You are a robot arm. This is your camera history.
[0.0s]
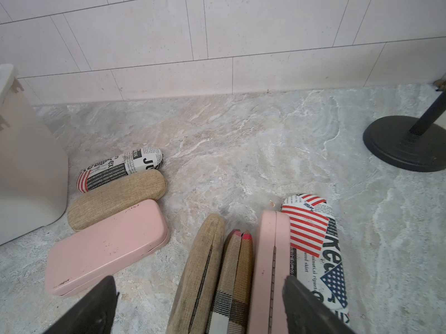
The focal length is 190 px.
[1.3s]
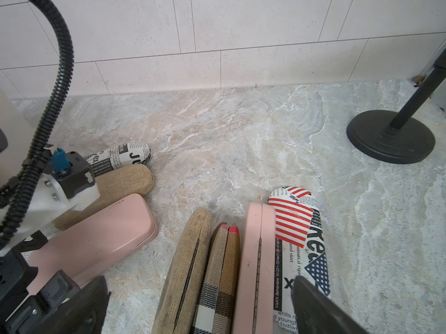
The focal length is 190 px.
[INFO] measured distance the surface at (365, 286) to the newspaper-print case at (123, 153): 37.8 centimeters
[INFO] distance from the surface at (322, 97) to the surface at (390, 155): 18.1 centimeters
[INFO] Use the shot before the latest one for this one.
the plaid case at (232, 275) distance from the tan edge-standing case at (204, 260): 3.2 centimeters
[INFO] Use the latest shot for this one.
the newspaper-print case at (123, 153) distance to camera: 31.1 centimeters
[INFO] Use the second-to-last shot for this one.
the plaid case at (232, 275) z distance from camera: 18.6 centimeters
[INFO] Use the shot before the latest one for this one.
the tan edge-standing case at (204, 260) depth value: 19.5 centimeters
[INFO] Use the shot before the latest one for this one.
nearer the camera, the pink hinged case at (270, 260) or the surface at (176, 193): the pink hinged case at (270, 260)
